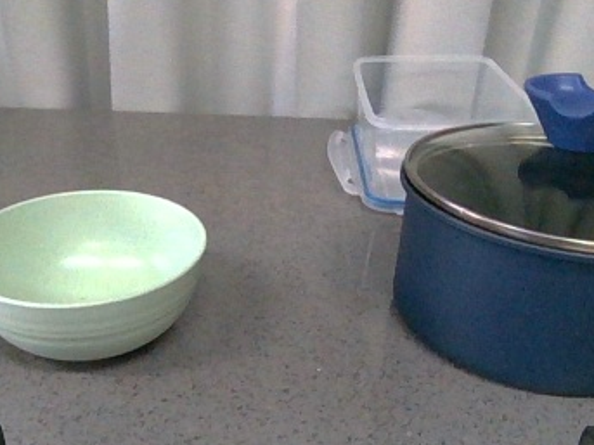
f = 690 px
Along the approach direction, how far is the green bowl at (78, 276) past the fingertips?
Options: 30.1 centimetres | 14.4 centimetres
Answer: 30.1 centimetres
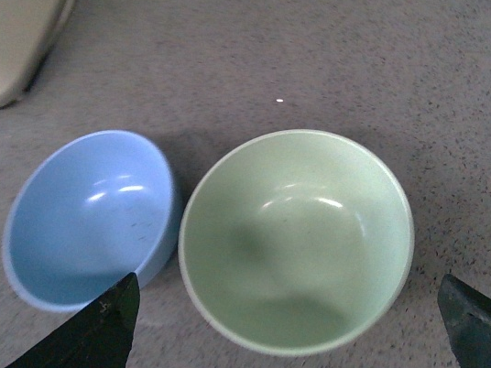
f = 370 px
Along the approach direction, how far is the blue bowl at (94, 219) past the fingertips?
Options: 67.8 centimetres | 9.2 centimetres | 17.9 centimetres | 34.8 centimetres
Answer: 17.9 centimetres
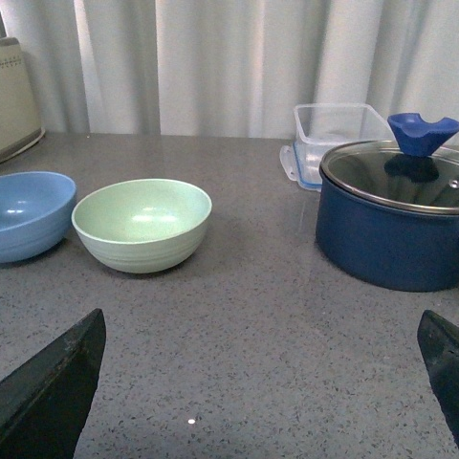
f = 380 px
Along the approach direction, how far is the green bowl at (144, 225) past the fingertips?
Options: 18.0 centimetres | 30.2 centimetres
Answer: 30.2 centimetres
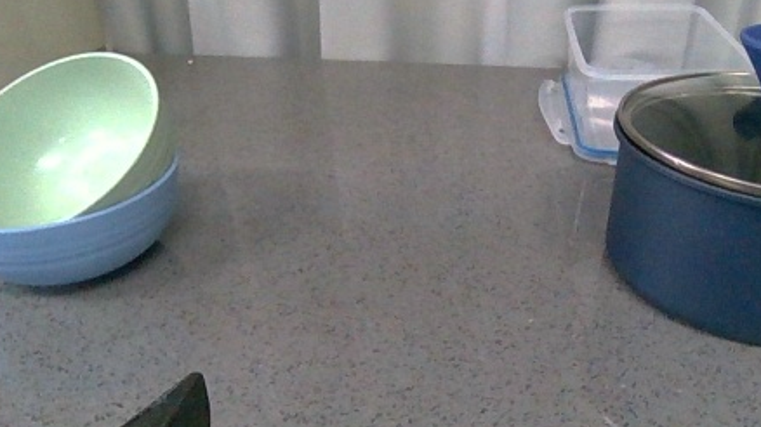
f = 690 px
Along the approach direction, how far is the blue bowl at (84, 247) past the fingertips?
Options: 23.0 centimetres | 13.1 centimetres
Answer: 23.0 centimetres
